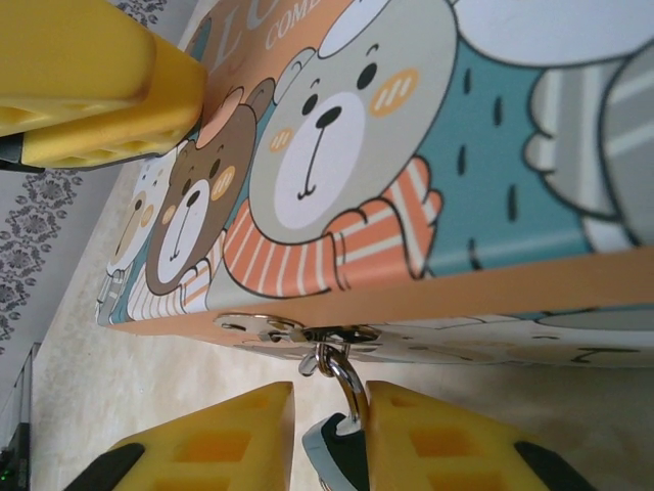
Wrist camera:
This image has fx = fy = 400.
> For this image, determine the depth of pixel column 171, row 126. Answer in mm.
About 107 millimeters
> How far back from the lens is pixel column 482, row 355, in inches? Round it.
About 4 inches
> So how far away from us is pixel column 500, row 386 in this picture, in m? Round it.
About 0.10 meters
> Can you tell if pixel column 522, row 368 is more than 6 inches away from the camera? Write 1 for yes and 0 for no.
0
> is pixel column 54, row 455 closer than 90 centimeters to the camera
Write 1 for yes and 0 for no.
1
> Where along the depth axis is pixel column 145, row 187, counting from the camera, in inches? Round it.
About 5 inches
